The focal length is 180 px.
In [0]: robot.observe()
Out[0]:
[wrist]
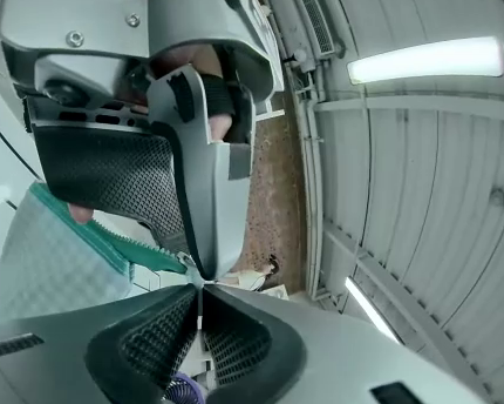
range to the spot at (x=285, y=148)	2.59 metres
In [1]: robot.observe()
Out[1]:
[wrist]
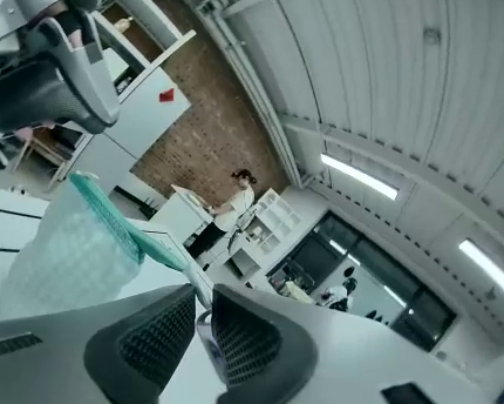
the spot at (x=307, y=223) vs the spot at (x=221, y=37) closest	The spot at (x=221, y=37)
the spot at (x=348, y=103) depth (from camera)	1.95 metres
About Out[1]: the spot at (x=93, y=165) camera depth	1.30 metres
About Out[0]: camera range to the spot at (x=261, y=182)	2.71 metres
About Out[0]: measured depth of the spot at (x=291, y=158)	2.68 metres
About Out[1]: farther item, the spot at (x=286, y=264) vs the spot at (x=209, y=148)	The spot at (x=286, y=264)
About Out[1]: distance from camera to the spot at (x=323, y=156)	2.59 metres
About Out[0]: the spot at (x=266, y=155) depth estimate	2.56 metres
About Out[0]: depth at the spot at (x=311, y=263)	3.36 metres
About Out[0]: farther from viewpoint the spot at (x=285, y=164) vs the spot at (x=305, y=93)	The spot at (x=285, y=164)
